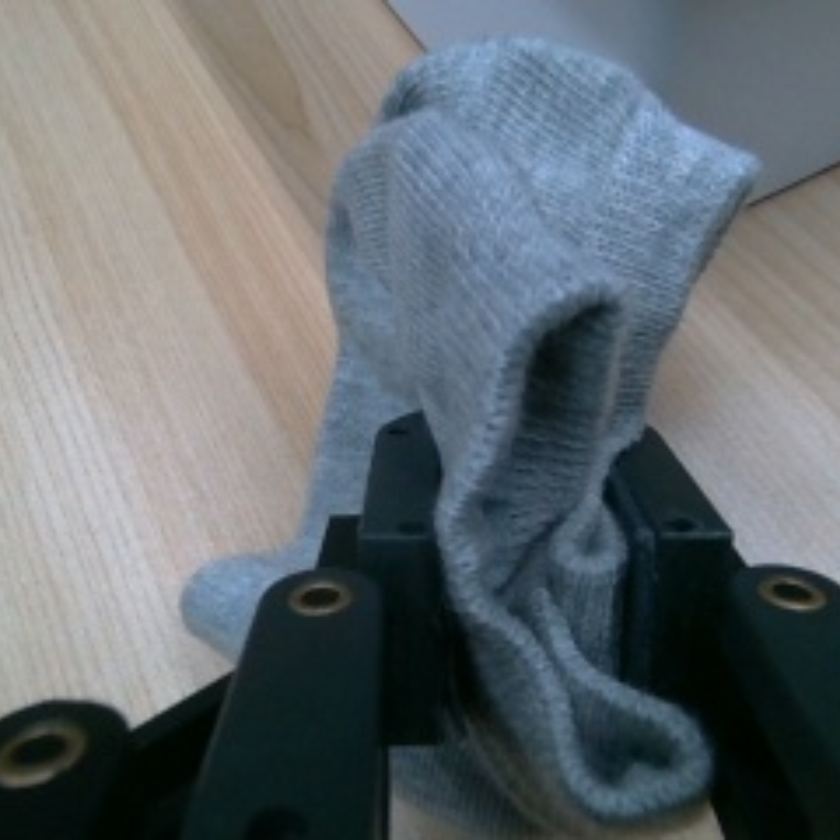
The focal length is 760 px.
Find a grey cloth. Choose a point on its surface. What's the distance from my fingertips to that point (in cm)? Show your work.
Where the fingertips would meet: at (510, 463), depth ≈ 11.2 cm
Grey cloth: at (551, 327), depth ≈ 7.0 cm
Ahead = object depth − fingertip depth = 7.0 − 11.2 = -4.2 cm
Right of the fingertips ≈ 0.0 cm
Down from the fingertips ≈ -1.5 cm
Distance = √(ahead² + right² + down²) = √((-4.2)² + 0.0² + (-1.5)²) = 4.5 cm
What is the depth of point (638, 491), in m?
0.08
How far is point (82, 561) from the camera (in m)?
0.14
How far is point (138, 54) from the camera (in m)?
0.21
